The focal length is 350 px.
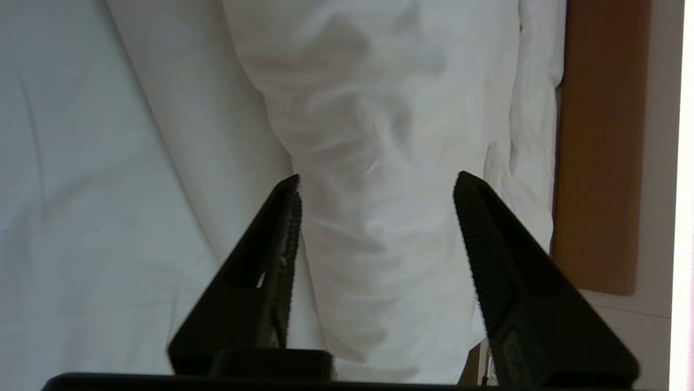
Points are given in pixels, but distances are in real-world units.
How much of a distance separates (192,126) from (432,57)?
0.122m

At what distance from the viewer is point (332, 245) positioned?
7.27 inches

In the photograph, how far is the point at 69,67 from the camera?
0.478 ft

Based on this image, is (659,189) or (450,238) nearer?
(450,238)

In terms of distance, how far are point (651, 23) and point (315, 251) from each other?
5.349 feet

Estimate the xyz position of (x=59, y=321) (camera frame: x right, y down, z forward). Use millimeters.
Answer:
(-123, 51, 148)

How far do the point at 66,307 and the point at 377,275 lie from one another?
0.144m

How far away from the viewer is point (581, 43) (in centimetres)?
132.6

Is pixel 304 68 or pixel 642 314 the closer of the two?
pixel 304 68

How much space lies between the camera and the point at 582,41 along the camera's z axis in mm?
1324

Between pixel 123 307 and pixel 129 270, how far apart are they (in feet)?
0.058

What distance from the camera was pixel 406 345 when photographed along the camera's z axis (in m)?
0.229

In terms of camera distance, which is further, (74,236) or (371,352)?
(371,352)

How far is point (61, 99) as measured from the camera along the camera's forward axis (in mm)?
144

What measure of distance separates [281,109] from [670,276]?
1.512m

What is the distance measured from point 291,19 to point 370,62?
36mm

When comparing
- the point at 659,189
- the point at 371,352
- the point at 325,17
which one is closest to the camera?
the point at 325,17

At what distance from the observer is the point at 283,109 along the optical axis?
159 mm

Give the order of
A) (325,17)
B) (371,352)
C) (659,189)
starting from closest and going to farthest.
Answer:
1. (325,17)
2. (371,352)
3. (659,189)

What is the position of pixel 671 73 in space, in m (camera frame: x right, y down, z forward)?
(1.098, -0.435, 1.191)

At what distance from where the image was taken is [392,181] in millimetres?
173

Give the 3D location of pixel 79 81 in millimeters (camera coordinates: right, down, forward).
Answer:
(-115, -51, 149)

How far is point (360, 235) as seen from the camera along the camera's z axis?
17.7 cm
